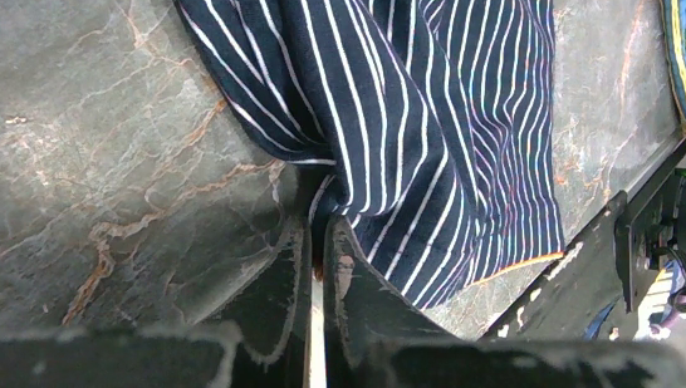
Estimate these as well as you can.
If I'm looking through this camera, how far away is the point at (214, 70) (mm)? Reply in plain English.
The distance from the camera to the point at (214, 70) is 125 millimetres.
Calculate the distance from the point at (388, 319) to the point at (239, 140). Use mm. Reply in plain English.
The point at (388, 319) and the point at (239, 140) are 71 millimetres apart.
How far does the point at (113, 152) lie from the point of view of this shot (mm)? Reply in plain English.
The point at (113, 152) is at a depth of 113 millimetres.
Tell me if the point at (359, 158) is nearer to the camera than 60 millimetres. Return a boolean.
false
